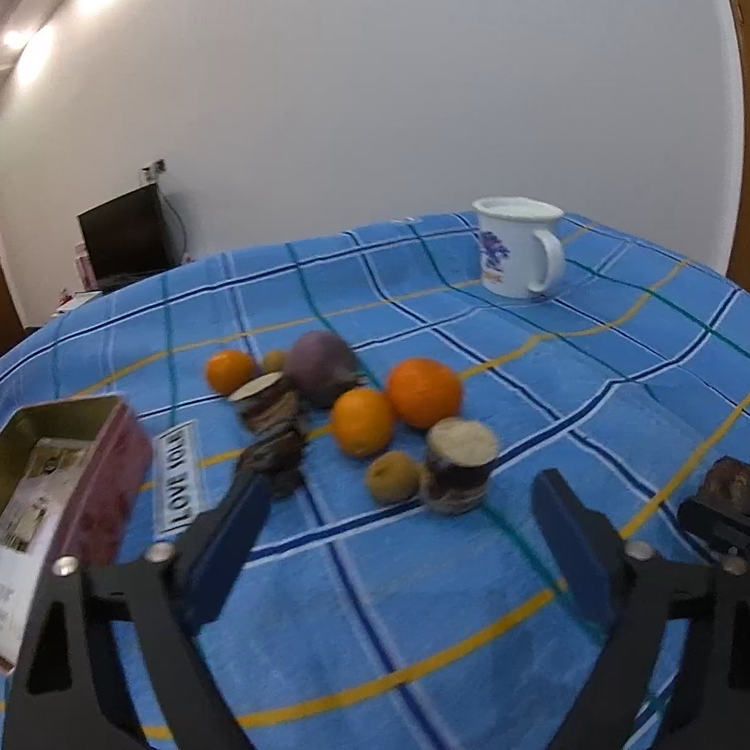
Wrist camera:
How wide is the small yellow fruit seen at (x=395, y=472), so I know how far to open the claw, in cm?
roughly 2.7 cm
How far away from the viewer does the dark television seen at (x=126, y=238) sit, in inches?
It's about 56.8 in away.
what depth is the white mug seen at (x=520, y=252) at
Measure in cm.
35.4 cm or so.
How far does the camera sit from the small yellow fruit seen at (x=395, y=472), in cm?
Roughly 18.0 cm from the viewpoint.
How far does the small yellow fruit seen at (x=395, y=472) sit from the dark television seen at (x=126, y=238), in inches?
Around 79.7 in, point to point.
